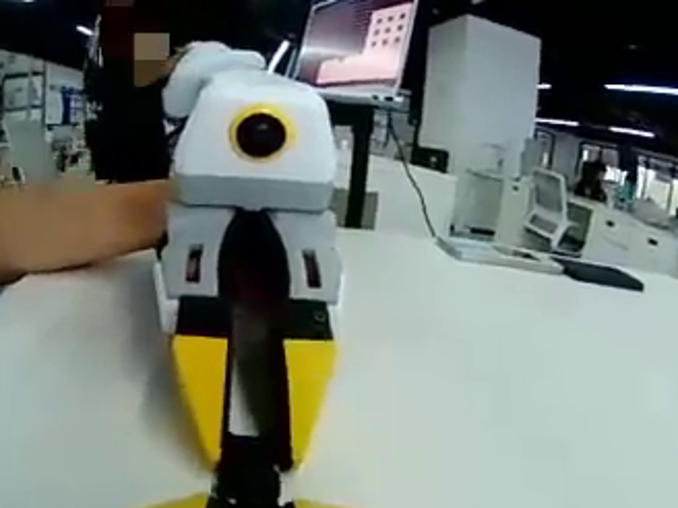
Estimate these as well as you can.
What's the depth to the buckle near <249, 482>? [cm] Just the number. 12.1
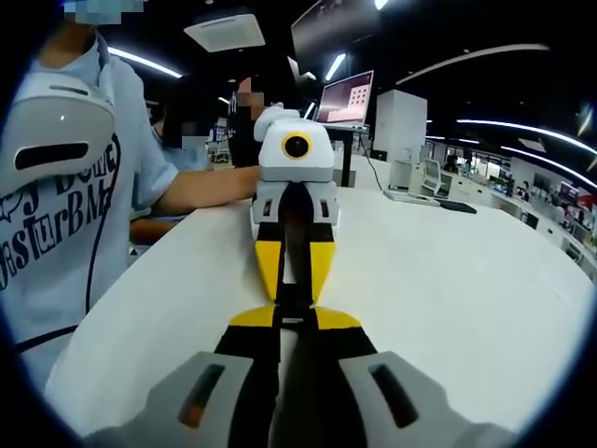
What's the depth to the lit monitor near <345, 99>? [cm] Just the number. 65.3
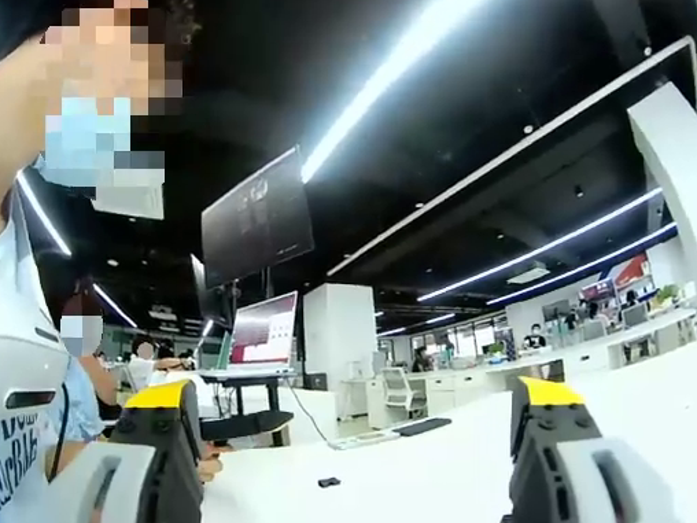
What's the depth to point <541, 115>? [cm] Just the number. 206.1
